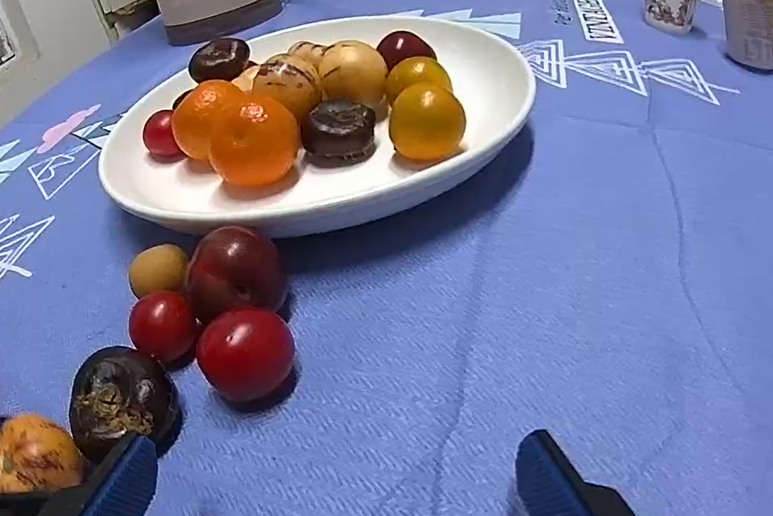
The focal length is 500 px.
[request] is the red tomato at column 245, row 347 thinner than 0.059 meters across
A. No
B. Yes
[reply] B
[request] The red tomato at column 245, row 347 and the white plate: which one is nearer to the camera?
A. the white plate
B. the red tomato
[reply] B
